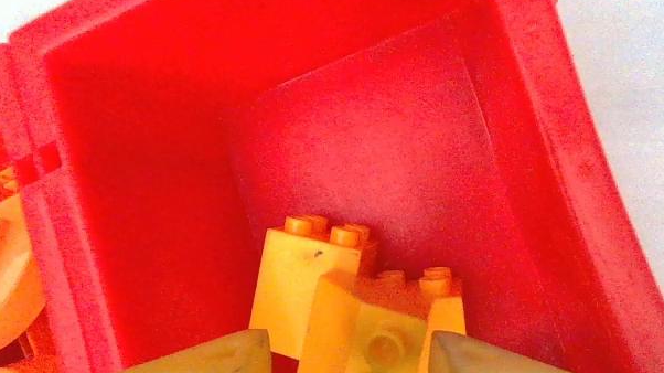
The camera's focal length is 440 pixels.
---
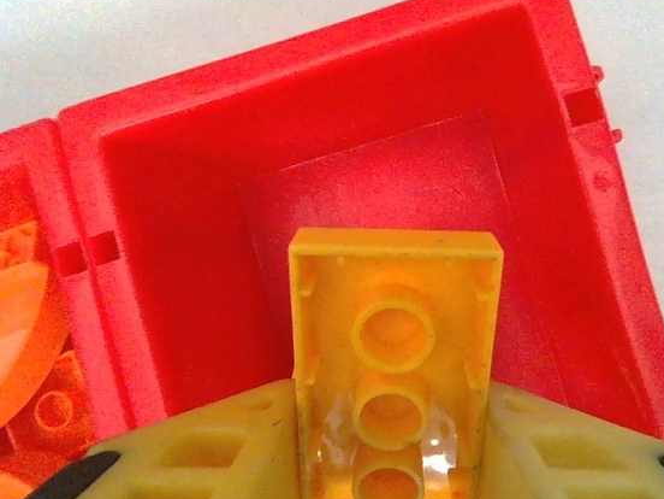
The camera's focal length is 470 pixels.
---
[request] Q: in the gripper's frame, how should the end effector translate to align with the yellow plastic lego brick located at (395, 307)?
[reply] 0.1 centimeters right, 2.8 centimeters up.
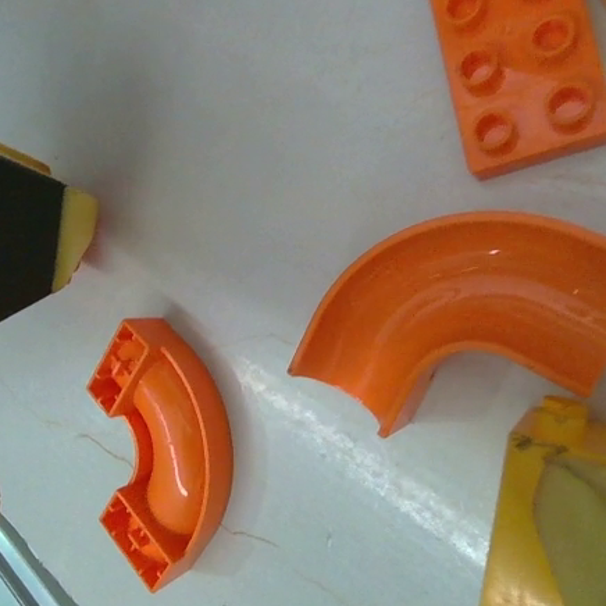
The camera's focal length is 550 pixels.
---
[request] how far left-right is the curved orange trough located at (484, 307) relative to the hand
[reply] 5.1 centimeters right.
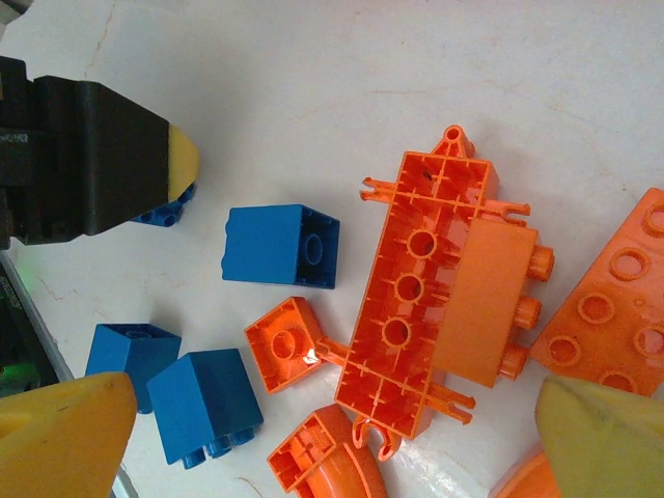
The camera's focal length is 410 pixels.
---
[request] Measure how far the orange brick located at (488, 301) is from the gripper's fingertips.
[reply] 5.5 centimeters.
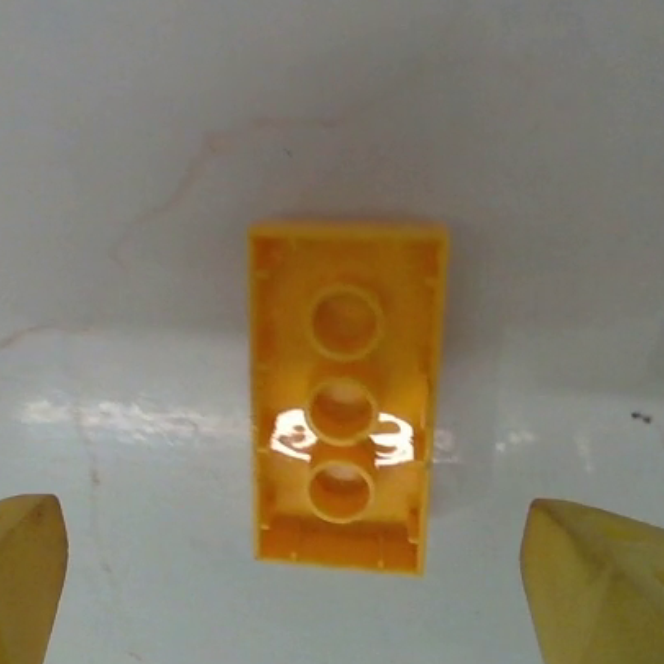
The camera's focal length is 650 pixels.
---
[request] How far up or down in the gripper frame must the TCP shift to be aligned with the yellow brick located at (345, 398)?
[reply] 0.7 centimeters up.
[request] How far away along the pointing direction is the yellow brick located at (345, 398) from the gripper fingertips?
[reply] 2.3 centimeters.
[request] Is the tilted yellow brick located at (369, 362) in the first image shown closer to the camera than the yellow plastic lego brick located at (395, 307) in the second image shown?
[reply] No.
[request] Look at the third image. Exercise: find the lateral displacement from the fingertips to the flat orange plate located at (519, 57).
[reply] 5.8 centimeters right.
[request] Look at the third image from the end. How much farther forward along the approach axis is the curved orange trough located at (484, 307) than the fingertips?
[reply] 4.3 centimeters.
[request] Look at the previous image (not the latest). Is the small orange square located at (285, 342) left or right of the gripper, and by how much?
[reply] 2.2 centimeters left.
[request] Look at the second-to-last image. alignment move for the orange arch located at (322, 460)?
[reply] 0.5 centimeters left, 6.8 centimeters down.
